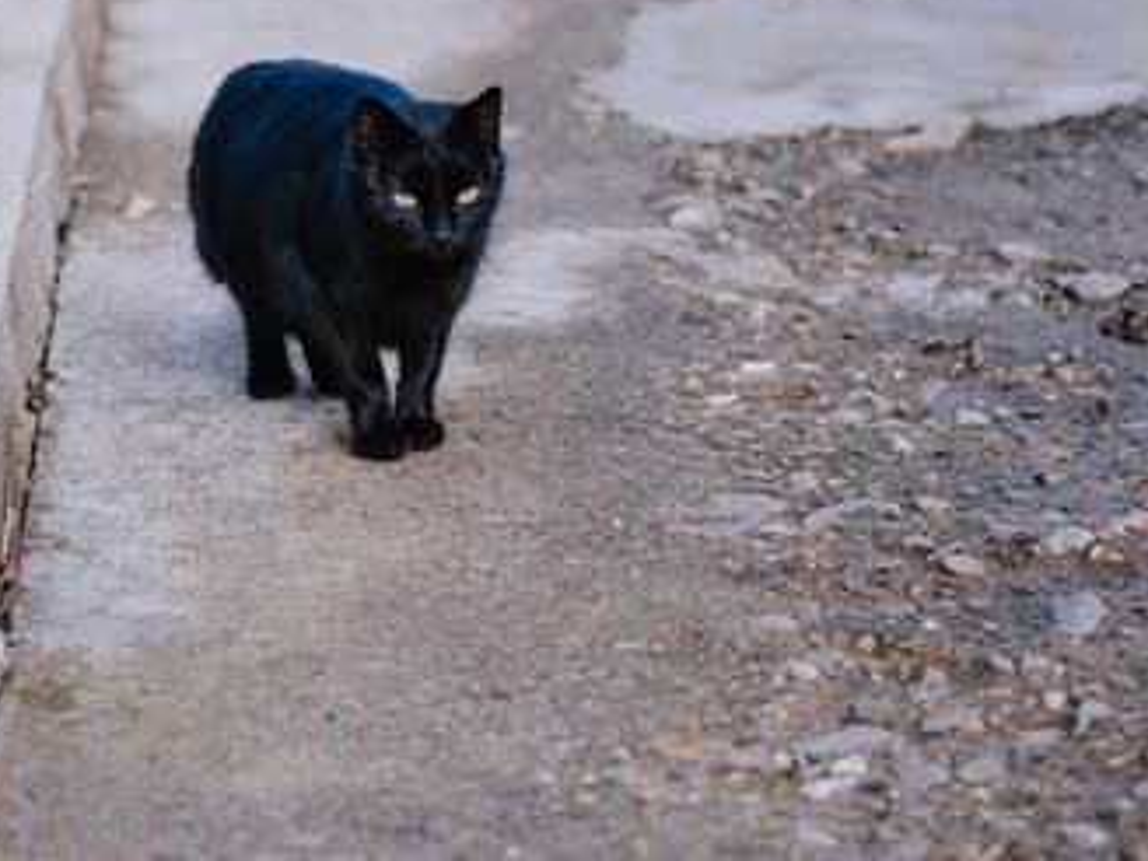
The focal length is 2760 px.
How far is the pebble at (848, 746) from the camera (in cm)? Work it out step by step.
Endpoints: (792, 751), (891, 734)
Actual size ≈ 12.6 cm
Size in pixels = √((891 - 792)² + (751 - 734)²) = 100 px
Distance from the camera = focal length × actual size / size in pixels = 2760 × 12.6 / 100 = 347.8 cm
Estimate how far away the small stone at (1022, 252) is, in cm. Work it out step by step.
Endpoints: (994, 251), (1050, 256)
Actual size ≈ 10.4 cm
Size in pixels = √((1050 - 994)² + (256 - 251)²) = 56 px
Distance from the camera = focal length × actual size / size in pixels = 2760 × 10.4 / 56 = 512.6 cm
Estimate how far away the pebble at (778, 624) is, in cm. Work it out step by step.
Endpoints: (750, 621), (799, 628)
Actual size ≈ 6.7 cm
Size in pixels = √((799 - 750)² + (628 - 621)²) = 49 px
Distance from the camera = focal length × actual size / size in pixels = 2760 × 6.7 / 49 = 377.4 cm
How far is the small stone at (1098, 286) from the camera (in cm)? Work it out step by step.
Endpoints: (1060, 287), (1131, 281)
Actual size ≈ 12.9 cm
Size in pixels = √((1131 - 1060)² + (287 - 281)²) = 71 px
Distance from the camera = focal length × actual size / size in pixels = 2760 × 12.9 / 71 = 501.5 cm
